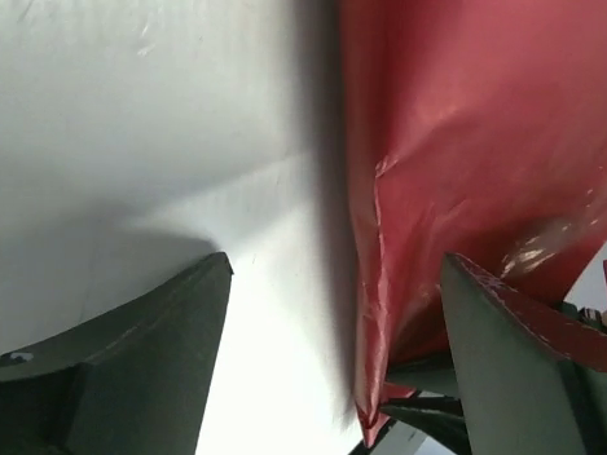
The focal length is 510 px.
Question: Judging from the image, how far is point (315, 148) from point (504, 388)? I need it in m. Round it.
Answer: 0.09 metres

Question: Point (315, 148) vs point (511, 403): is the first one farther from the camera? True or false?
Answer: true

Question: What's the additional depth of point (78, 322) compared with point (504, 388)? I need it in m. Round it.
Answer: 0.03 metres

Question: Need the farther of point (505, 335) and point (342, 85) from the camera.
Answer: point (342, 85)

